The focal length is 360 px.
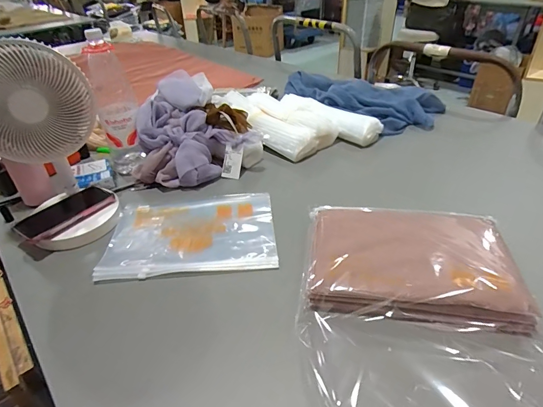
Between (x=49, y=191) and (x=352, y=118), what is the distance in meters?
0.73

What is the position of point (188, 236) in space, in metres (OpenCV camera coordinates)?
(-0.151, 0.058, 0.646)

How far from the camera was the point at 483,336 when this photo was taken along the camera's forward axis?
44.8 centimetres

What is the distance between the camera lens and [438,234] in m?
0.56

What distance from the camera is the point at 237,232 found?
0.66 metres

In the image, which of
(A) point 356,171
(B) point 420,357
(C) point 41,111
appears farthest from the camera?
(A) point 356,171

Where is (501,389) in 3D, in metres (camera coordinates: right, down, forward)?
(0.253, 0.205, 0.409)

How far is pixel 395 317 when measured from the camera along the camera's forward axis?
0.47m

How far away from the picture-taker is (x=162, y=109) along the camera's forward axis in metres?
0.81

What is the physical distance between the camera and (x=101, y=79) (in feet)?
2.46

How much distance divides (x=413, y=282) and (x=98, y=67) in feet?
2.34

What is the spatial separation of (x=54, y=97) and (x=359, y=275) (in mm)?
560

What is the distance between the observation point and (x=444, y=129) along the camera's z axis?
3.184ft

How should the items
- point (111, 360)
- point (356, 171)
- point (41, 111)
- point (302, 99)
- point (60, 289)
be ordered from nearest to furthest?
point (111, 360) → point (60, 289) → point (41, 111) → point (356, 171) → point (302, 99)

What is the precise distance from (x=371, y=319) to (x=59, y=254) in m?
0.53

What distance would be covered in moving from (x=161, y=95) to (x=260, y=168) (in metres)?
0.29

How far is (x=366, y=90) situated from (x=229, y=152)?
482 millimetres

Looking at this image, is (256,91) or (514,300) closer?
(514,300)

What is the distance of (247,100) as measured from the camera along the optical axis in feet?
3.28

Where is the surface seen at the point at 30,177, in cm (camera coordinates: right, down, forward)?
(-48.2, -5.1, 70.3)

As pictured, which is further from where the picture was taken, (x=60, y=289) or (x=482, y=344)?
(x=60, y=289)

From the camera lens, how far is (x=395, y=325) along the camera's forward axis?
0.47 metres

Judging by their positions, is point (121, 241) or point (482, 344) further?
point (121, 241)
